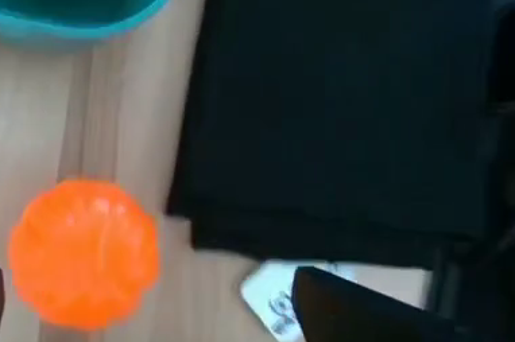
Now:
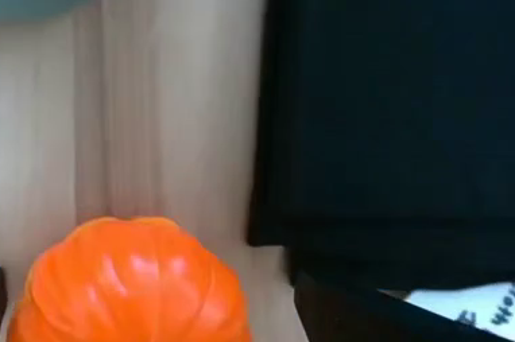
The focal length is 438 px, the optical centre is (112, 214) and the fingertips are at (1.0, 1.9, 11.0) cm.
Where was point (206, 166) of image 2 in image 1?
[145, 160]
